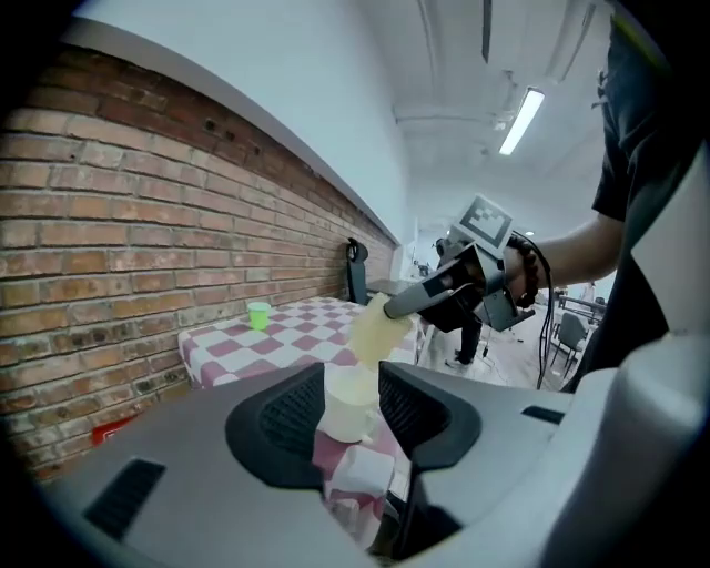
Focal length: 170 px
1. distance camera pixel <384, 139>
1.341 meters
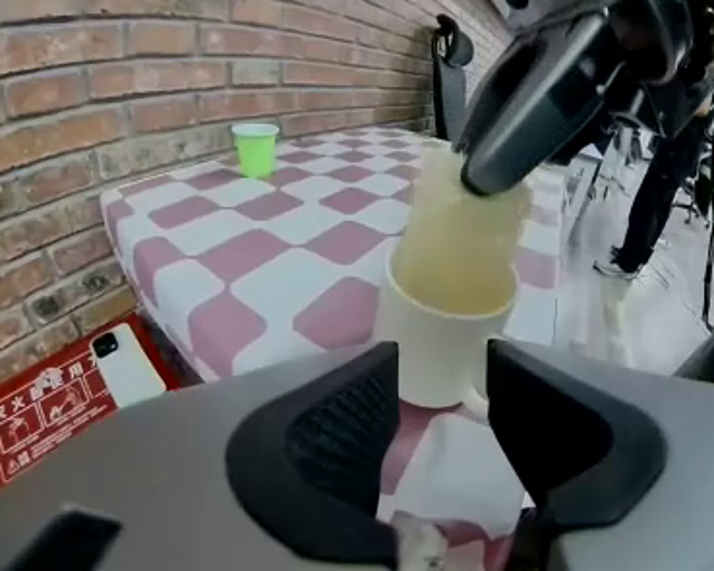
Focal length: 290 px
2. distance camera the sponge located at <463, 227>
0.150 meters
